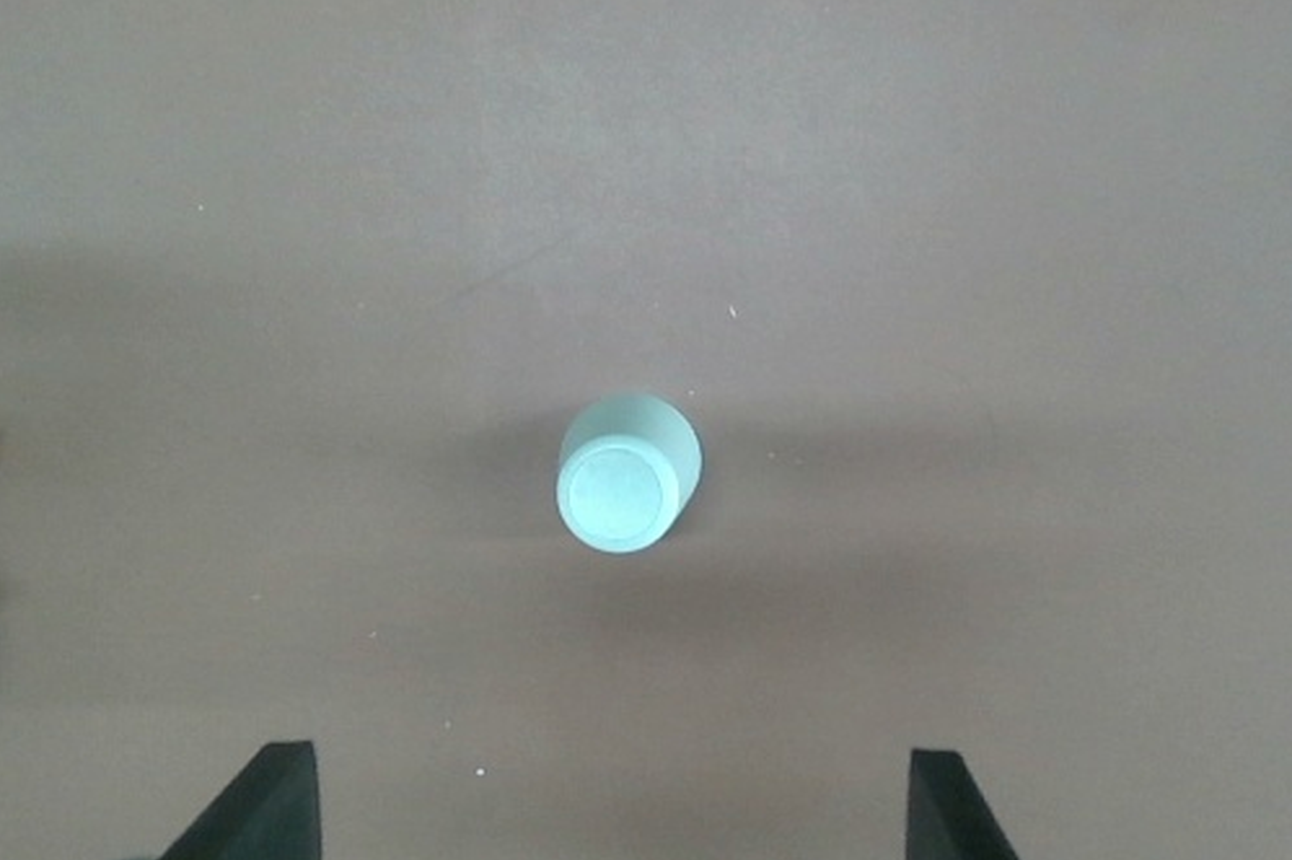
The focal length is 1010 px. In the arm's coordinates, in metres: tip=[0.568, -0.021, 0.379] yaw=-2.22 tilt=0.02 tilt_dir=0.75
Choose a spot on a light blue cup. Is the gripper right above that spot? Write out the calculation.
Light blue cup: at (627, 467)
Where the gripper would land: (674, 459)
Gap right in the picture ≈ -0.021 m
Gap up in the picture ≈ -0.001 m
Picture right, in the arm's axes = (cos(yaw), sin(yaw)) = (cos(-2.22), sin(-2.22)) = (-0.605, -0.797)
Picture up, in the arm's axes = (-sin(yaw), cos(yaw)) = (0.797, -0.605)
Move = gap right · picture right + gap up · picture up = -0.021 · (-0.605, -0.797) + (-0.001) · (0.797, -0.605) = (0.012, 0.017) m
Target = tip + move = (0.568, -0.021) + (0.012, 0.017) = (0.580, -0.004) m
Distance to move = √(0.012² + 0.017²) = 0.021 m
Lined up (within 0.02 m)? 0.021 ≥ 0.02, so no
